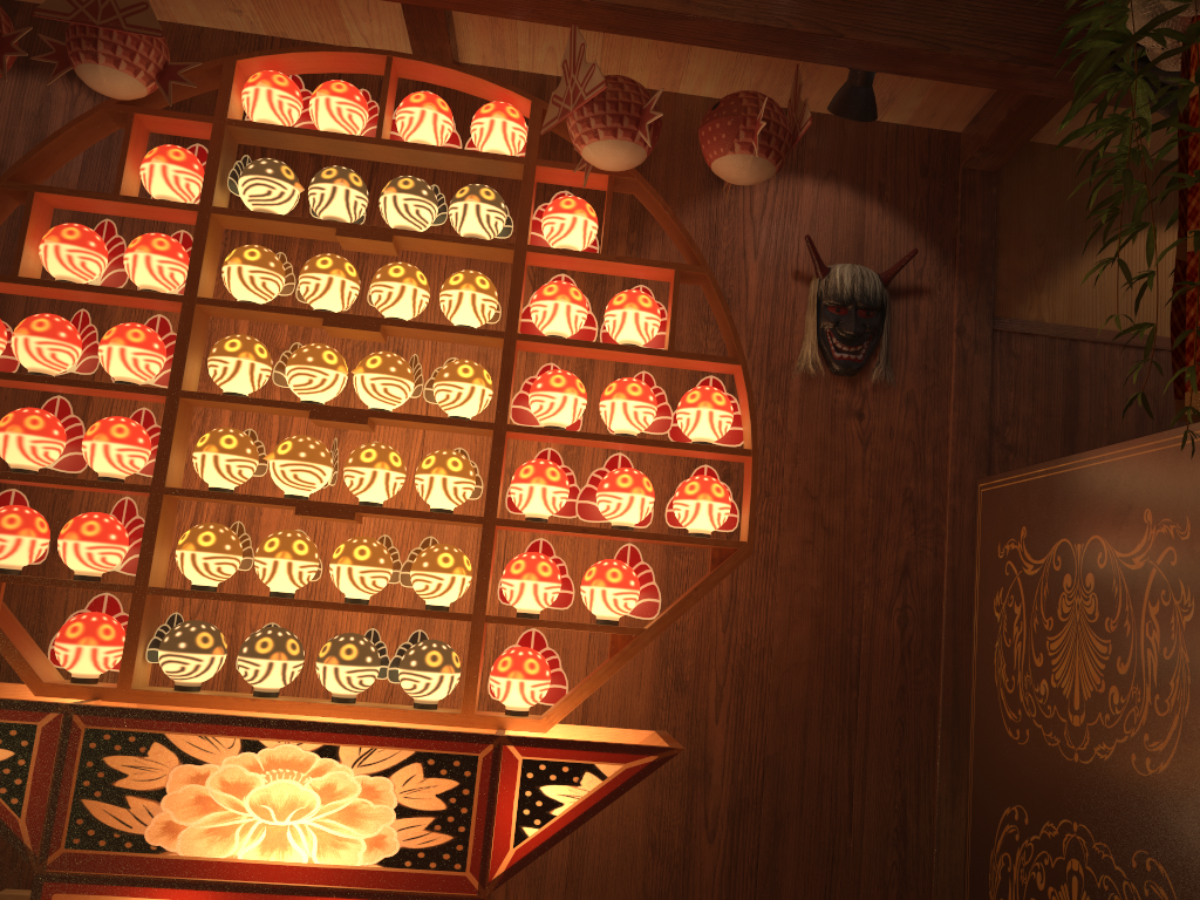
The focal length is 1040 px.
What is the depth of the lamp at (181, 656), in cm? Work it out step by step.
Endpoints: (162, 624), (213, 676)
Real span ~ 16.2 cm
Span in pixels = sqrt((213 - 162)**2 + (676 - 624)**2) = 73 px
Depth = focal length * real span / span in pixels = 1040 * 16.2 / 73 = 230.8 cm
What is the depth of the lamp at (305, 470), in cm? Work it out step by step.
Endpoints: (266, 458), (335, 458)
Real span ~ 15.9 cm
Span in pixels = 335 - 266 = 69 px
Depth = focal length * real span / span in pixels = 1040 * 15.9 / 69 = 239.7 cm
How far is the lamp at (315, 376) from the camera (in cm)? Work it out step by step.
Endpoints: (272, 373), (348, 372)
Real span ~ 17.9 cm
Span in pixels = sqrt((348 - 272)**2 + (373 - 372)**2) = 76 px
Depth = focal length * real span / span in pixels = 1040 * 17.9 / 76 = 244.9 cm
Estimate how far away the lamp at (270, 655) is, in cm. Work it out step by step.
Endpoints: (245, 681), (294, 634)
Real span ~ 15.1 cm
Span in pixels = sqrt((294 - 245)**2 + (681 - 634)**2) = 68 px
Depth = focal length * real span / span in pixels = 1040 * 15.1 / 68 = 230.9 cm
